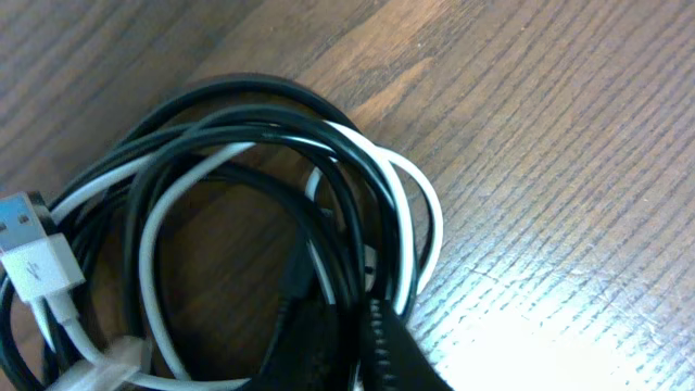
### Pixel [560, 240] is how far from the camera? Roughly is fine. Spell it out.
Eleven centimetres.

### Report the depth difference of pixel [504, 45] with respect to pixel [332, 341]. Roughly is fine. Spell it out.
Three centimetres.

### Which is nearer to the camera, would you say: pixel [55, 291] or pixel [226, 354]?
Pixel [55, 291].

### What's the depth to pixel [174, 348]? Roughly is fine. Spell it out.
Ten centimetres.

